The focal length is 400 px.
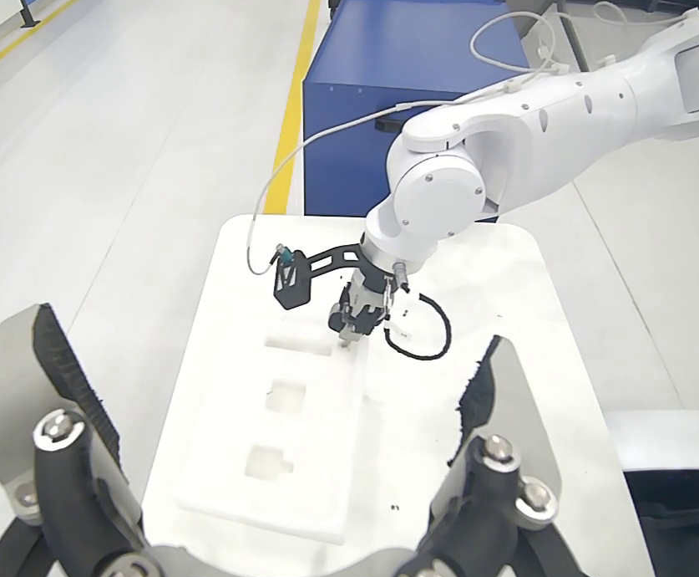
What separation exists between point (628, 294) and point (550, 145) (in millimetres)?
1514

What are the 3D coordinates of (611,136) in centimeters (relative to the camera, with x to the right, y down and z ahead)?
(21.9, -12.7, 37.0)

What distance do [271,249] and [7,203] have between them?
176.1 cm

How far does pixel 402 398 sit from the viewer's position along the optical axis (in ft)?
1.872

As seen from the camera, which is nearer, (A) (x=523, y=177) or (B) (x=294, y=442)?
(A) (x=523, y=177)

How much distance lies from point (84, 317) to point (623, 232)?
7.103 ft

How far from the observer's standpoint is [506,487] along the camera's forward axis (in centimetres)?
8.0

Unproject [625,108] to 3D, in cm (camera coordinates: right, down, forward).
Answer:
(22.3, -14.6, 35.9)

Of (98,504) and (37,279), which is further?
(37,279)

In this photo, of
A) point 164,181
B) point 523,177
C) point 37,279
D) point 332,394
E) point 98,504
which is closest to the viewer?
point 98,504

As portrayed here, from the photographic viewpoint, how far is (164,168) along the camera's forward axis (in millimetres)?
1884

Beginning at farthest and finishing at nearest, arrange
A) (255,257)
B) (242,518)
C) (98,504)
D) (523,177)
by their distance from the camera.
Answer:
(255,257) → (242,518) → (523,177) → (98,504)

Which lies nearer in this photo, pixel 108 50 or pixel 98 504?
pixel 98 504

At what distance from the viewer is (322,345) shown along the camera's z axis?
0.583m

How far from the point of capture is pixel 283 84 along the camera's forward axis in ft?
8.162

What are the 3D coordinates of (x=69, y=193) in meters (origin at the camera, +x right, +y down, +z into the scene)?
(-1.314, -0.460, 1.727)

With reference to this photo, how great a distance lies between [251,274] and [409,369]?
0.311 meters

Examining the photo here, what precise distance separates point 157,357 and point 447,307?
0.968 meters

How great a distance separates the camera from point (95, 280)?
1.407 m

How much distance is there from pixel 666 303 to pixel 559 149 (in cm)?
157.1

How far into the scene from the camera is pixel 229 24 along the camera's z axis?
10.179 feet

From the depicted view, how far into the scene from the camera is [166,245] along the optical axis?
5.089 ft

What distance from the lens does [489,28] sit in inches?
37.13
